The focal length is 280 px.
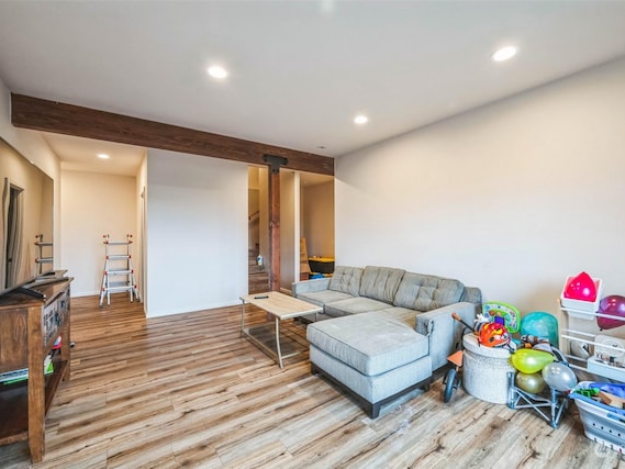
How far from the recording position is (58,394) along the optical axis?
2388 millimetres

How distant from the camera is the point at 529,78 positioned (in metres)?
2.41

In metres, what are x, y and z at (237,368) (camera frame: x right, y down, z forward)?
(-0.73, 1.31, 2.80)

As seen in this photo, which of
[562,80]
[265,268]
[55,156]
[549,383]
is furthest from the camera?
[265,268]

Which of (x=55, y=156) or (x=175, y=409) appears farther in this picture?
(x=55, y=156)

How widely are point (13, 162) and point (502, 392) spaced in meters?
3.84

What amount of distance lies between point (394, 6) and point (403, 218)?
2.58 metres

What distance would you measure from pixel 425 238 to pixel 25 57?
4136 mm

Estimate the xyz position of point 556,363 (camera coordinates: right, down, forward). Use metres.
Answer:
(1.71, 0.90, 1.90)

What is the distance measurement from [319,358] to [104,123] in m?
3.40

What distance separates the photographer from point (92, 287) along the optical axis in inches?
244

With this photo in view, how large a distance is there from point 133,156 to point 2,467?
4.34 m

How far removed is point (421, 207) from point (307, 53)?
2306 millimetres

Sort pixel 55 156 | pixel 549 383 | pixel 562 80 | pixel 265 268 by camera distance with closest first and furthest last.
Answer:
pixel 549 383, pixel 562 80, pixel 55 156, pixel 265 268

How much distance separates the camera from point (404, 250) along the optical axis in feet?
12.6

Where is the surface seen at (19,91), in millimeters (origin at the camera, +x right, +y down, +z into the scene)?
(-2788, -1362, 2810)

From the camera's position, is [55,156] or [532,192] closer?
[532,192]

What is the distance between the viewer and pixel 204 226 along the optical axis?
499 cm

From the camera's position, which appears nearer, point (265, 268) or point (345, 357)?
point (345, 357)

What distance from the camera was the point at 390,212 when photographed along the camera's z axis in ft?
13.3

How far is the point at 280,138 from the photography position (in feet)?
13.4

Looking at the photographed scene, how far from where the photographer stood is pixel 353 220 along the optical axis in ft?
15.4

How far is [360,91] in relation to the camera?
2.70 meters
